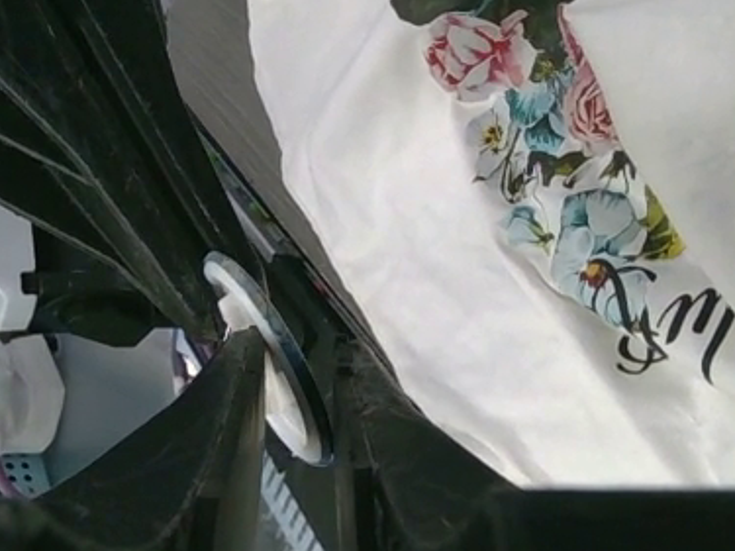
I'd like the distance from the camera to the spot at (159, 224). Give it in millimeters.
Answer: 152
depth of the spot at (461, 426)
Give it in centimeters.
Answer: 40.5
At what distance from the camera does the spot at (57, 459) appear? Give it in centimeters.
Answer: 81.0
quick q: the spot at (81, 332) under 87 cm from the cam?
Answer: Yes
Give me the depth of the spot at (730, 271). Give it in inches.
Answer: 9.3
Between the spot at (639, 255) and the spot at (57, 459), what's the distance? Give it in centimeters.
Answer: 66.1
